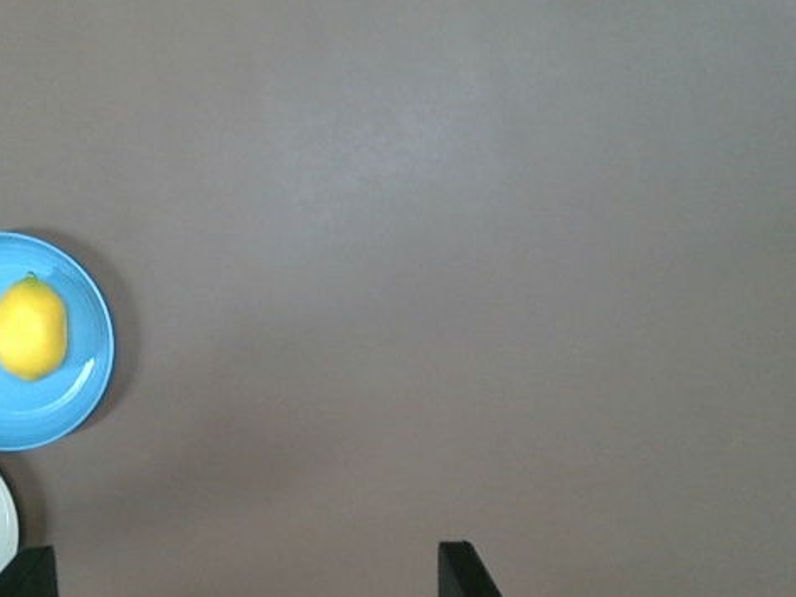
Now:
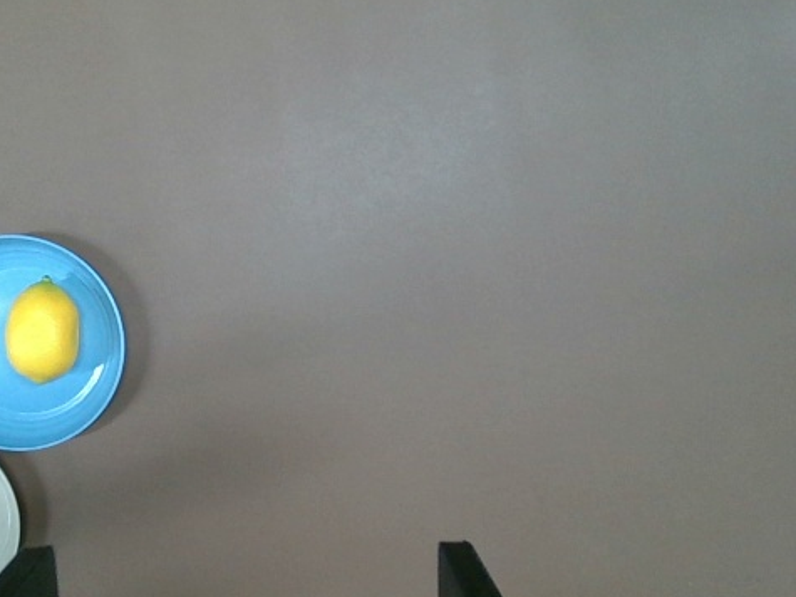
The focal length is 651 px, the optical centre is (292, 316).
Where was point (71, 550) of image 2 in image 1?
[70, 550]
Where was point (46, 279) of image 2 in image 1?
[30, 275]
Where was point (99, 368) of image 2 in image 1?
[89, 363]
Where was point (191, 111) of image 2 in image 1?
[169, 97]
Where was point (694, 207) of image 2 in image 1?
[690, 168]
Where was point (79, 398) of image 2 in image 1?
[70, 394]
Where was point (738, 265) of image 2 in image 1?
[739, 227]
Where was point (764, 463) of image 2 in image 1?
[776, 429]
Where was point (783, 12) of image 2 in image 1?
out of view
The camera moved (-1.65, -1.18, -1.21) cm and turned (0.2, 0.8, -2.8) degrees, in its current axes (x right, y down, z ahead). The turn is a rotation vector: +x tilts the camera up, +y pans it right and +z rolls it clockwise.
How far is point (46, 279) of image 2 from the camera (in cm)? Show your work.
Same point in image 1: (30, 275)
Lens distortion: small
Without the rotation = (30, 275) rotated by (-0.2, -0.8, 2.8) degrees = (22, 264)
Disparity in x = 22 − 46 = -24 px
Pixels from centre = 22 − 292 = -270 px
Depth = (focal length × move right − pixels from centre × move ahead) / disparity = (651 × (-1.65) − (-270) × (-1.21)) / (-24) = (-1074.15 − 326.7) / (-24) = -1400.85 / (-24) = 58.4 cm
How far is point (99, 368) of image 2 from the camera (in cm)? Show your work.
Same point in image 1: (89, 363)
Lens distortion: small
Without the rotation = (89, 363) rotated by (-0.2, -0.8, 2.8) degrees = (77, 355)
Disparity in x = 77 − 99 = -22 px
Pixels from centre = 77 − 292 = -215 px
Depth = (focal length × move right − pixels from centre × move ahead) / disparity = (651 × (-1.65) − (-215) × (-1.21)) / (-22) = (-1074.15 − 260.15) / (-22) = -1334.3 / (-22) = 60.6 cm
